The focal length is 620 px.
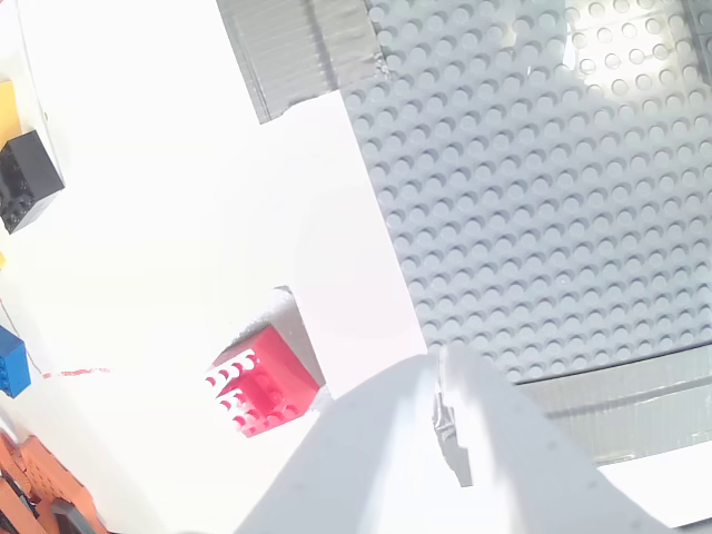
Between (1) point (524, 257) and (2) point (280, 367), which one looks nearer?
(1) point (524, 257)

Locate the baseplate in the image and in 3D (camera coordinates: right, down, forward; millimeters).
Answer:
(534, 200), at (45, -13, 185)

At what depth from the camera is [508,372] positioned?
0.21 m

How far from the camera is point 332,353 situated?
226 millimetres

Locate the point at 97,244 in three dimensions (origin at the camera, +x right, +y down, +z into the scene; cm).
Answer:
(-12.7, 0.0, 23.6)

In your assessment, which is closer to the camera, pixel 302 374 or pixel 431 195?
pixel 431 195

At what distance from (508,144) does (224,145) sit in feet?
0.32

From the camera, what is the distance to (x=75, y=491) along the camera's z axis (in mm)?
307

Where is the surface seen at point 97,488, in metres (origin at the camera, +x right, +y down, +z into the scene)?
(-0.187, 0.157, 0.313)

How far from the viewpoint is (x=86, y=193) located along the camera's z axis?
227mm

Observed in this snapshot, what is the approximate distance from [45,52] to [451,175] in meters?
0.18

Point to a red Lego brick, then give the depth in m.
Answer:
(261,384), 0.213 m

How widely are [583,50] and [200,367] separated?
195mm

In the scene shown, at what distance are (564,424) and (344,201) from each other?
11.5 cm

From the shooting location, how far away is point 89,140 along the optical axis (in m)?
0.22

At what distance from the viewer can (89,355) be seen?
263 mm

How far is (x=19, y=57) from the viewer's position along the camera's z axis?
21.1cm

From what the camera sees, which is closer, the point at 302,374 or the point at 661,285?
the point at 661,285

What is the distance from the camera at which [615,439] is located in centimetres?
21.0
